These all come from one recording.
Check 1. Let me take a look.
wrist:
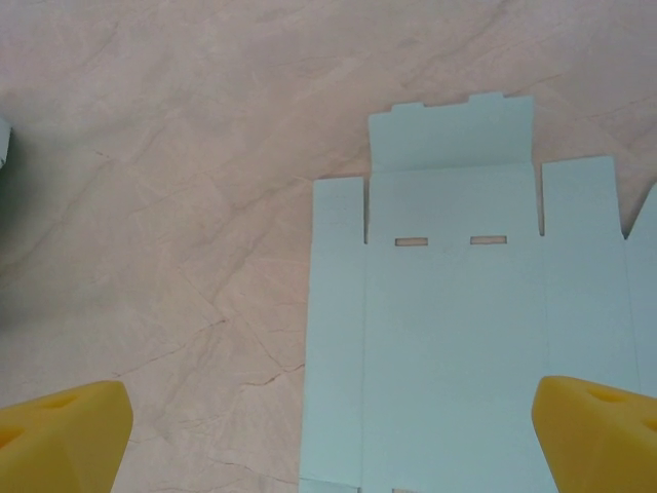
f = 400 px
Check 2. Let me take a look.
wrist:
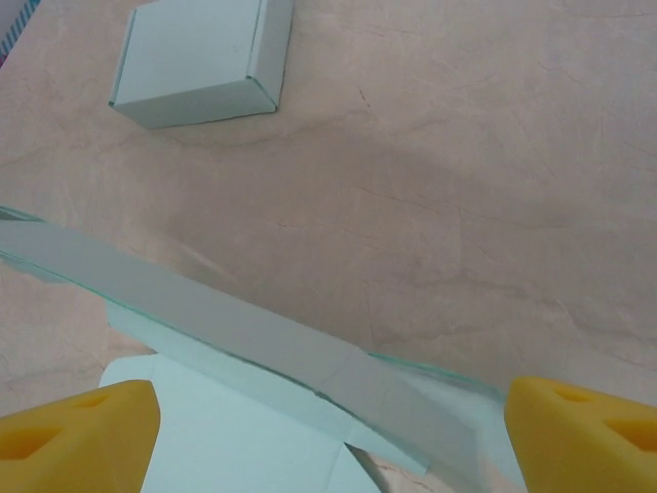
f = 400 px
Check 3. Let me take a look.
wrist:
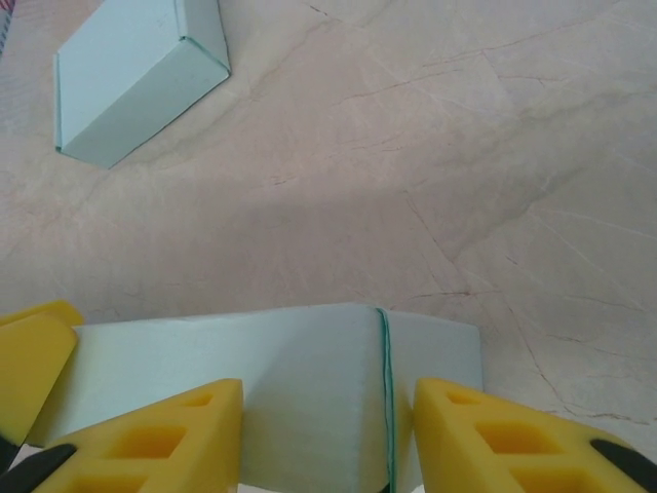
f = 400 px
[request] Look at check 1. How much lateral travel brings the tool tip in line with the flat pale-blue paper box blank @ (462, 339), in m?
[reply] 0.078 m right to line up with the flat pale-blue paper box blank @ (462, 339).
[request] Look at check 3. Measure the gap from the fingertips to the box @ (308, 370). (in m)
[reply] Around 0.010 m to the box @ (308, 370).
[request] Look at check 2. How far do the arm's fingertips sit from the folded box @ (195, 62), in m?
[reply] Distance is 0.314 m.
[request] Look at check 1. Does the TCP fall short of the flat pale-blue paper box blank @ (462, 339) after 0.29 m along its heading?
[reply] No
